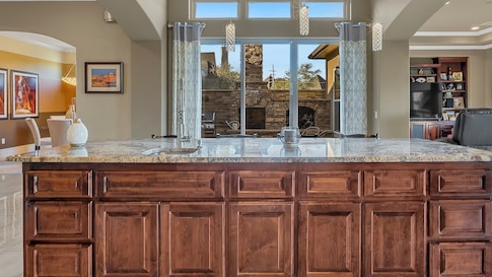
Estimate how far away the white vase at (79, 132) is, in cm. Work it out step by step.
Edge pixels: (77, 118), (77, 147)
Real span ≈ 22.7 cm
Apparent span = 147 − 118 = 29 px
Focal length ≈ 350 px
Distance = focal length × real span ÷ apparent span = 350 × 22.7 ÷ 29 = 274.0 cm
